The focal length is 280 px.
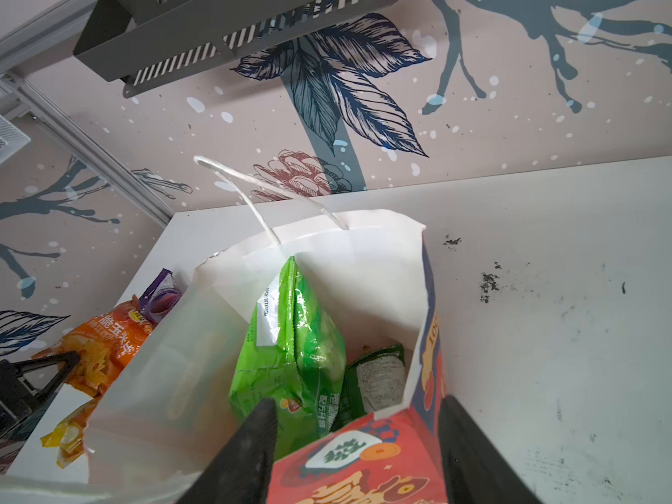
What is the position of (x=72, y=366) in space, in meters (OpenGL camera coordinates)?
(-0.372, -0.152, -0.434)

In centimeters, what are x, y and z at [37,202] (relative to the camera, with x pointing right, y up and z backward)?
(-64.4, 10.2, -66.5)

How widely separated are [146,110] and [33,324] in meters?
0.491

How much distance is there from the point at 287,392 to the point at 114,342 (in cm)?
38.7

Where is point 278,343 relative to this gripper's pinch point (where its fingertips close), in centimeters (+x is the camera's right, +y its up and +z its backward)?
(-5.5, -2.4, -15.3)

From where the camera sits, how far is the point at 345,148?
0.575m

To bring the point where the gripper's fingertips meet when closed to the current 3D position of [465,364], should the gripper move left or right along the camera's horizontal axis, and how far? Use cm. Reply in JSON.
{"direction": "right", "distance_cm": 16.5}

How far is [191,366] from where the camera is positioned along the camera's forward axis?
24.7 cm

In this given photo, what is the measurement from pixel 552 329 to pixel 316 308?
310mm

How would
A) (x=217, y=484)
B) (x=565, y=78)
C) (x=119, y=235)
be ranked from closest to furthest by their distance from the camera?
(x=217, y=484) → (x=565, y=78) → (x=119, y=235)

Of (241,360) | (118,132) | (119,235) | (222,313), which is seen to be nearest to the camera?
(241,360)

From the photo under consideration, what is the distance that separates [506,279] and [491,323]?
69 millimetres

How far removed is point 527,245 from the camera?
0.413 metres

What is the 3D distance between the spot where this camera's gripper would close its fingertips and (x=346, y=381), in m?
0.264

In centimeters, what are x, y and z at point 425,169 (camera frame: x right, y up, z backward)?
(18.3, 15.7, -55.9)

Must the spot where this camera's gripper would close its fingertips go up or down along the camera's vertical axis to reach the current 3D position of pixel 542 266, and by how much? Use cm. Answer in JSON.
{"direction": "up", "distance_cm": 2.9}

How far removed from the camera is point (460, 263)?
0.439 m

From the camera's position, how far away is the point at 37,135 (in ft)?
2.185

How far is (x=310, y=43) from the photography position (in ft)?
1.455

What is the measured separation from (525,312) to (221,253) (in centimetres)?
38.1

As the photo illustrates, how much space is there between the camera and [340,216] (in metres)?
0.245

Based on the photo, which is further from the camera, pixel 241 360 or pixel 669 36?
pixel 669 36

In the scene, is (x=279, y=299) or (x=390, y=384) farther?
(x=390, y=384)

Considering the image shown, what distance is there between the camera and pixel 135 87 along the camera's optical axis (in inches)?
15.91

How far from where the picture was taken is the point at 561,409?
0.300 meters

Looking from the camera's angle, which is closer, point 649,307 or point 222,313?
point 222,313

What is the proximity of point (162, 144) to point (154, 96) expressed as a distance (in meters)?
0.119
